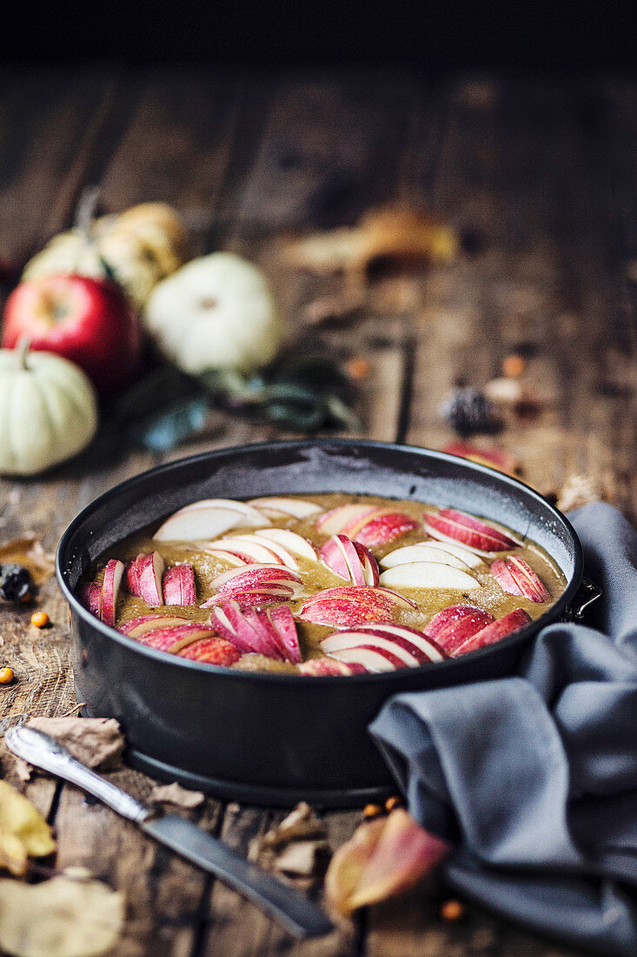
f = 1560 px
How far would I have to move to get from the white pumpkin at <215, 316> to the dried brown leaf at <381, 861> in a straight line? No need to be exact.
537mm
Would you mind estimating how wide the white pumpkin at <215, 316> is? No need to be exact.
81mm
nearer the camera? the dried brown leaf at <381, 861> or the white pumpkin at <215, 316>
the dried brown leaf
What's the range from the camera to the pale apple slice at <208, 520>? No need to be exact.
807mm
